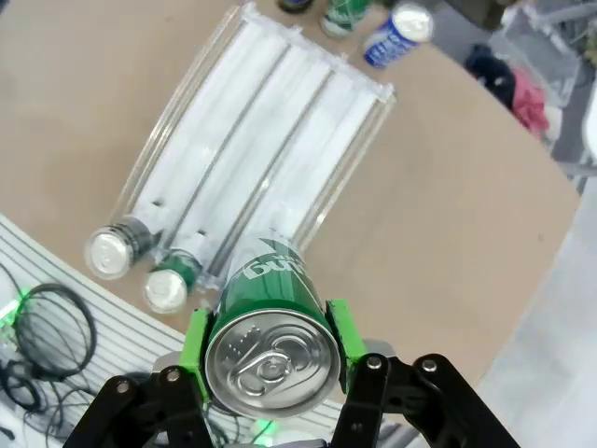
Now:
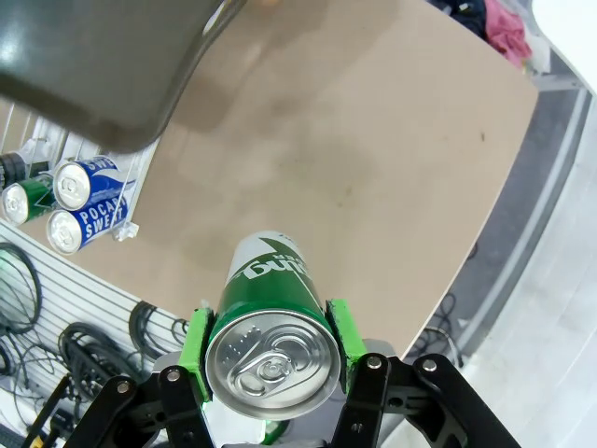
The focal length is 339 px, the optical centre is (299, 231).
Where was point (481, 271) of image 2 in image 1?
hidden
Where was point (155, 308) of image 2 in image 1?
hidden
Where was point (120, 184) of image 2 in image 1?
hidden
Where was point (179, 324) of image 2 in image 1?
hidden
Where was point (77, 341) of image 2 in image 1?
hidden
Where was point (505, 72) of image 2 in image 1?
[561, 185]
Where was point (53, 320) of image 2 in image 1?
[105, 367]
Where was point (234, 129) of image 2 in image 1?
[368, 226]
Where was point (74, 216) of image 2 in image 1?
hidden
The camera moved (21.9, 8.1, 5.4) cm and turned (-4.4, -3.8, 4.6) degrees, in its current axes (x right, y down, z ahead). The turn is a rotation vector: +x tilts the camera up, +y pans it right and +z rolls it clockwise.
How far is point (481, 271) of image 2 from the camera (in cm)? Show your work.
Match in image 1: hidden, so can't triangulate
Estimated depth ≈ 148.1 cm
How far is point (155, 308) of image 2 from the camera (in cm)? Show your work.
Match in image 1: hidden, so can't triangulate
Estimated depth ≈ 63.6 cm
